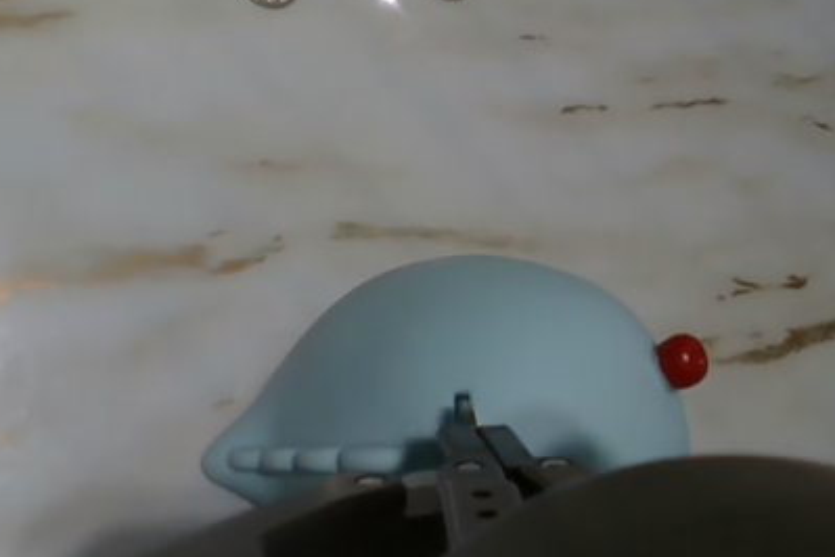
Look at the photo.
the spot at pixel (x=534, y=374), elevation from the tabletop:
4.1 inches
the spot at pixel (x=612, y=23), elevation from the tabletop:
0.0 inches
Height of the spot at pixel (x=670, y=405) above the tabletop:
4.1 inches
